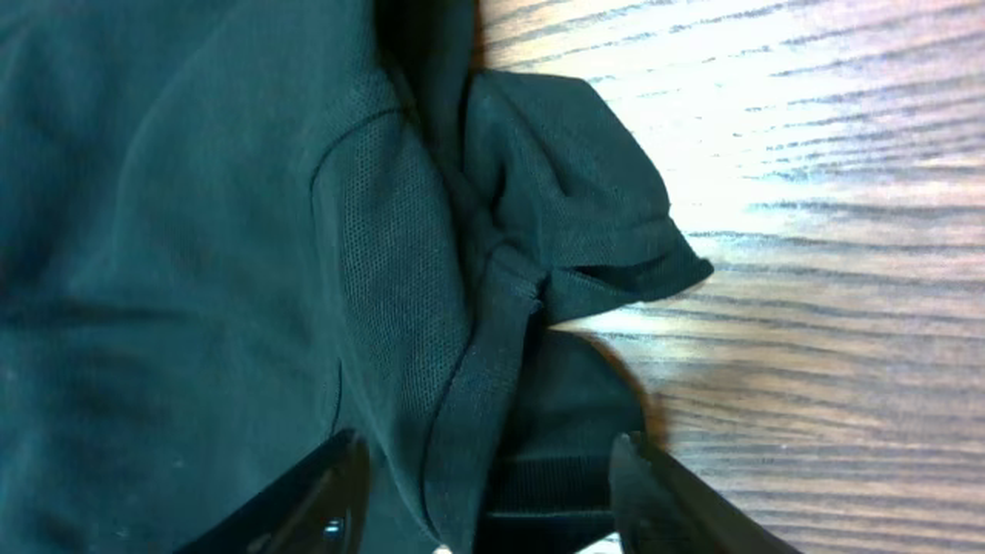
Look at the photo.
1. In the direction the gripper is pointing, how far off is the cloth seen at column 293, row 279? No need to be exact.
Approximately 81mm.
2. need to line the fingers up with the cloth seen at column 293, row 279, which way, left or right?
Left.
